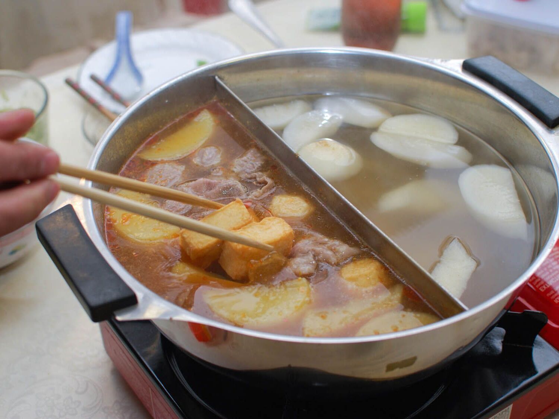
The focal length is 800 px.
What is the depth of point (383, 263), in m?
0.52
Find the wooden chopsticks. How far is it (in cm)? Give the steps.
Location: (158, 213)
Endpoints: (51, 178), (272, 250)
Apparent span = sqrt((272 - 51)^2 + (250 - 178)^2) = 232 px
True span: about 12.7 cm
Distance = focal length * true span / apparent span = 800 * 12.7 / 232 = 43.8 cm
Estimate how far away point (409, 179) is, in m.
0.59
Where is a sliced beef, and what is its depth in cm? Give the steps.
Location: (318, 253)
Endpoints: (289, 260), (358, 248)
Apparent span = sqrt((358 - 289)^2 + (260 - 248)^2) = 70 px
True span: about 4.6 cm
Distance = focal length * true span / apparent span = 800 * 4.6 / 70 = 52.6 cm
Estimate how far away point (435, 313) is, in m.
0.49
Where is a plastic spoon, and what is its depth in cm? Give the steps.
Location: (124, 61)
Endpoints: (123, 10), (126, 99)
Apparent span = sqrt((126 - 123)^2 + (99 - 10)^2) = 89 px
True span: about 9.1 cm
Distance = focal length * true span / apparent span = 800 * 9.1 / 89 = 81.8 cm
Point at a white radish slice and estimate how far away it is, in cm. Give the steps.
Location: (423, 150)
Endpoints: (370, 139), (470, 160)
Apparent span = sqrt((470 - 370)^2 + (160 - 139)^2) = 102 px
True span: about 7.8 cm
Distance = focal length * true span / apparent span = 800 * 7.8 / 102 = 61.2 cm
